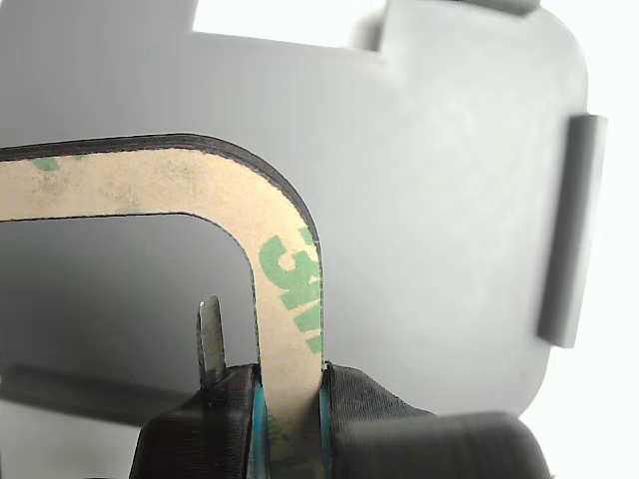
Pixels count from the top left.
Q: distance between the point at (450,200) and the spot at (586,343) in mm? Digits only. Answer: 106
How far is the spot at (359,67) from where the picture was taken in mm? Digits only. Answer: 245
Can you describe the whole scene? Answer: At the bottom of the view, dark gripper jaws pinch a curved strip with a tan face and a dark edge. Behind it is a smooth grey part with rounded corners and raised tabs along its edges. The area beyond the grey part is bright white.
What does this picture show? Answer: A dark gripper holds a curved, flat strip with tan backing and green printing in front of a smooth grey panel.
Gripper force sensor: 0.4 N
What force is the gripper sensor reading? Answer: The gripper force sensor reads 0.4 N.
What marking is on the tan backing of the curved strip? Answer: It has green printed characters, partly cut off by the strip's edges.
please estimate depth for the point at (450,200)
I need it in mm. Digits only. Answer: 251
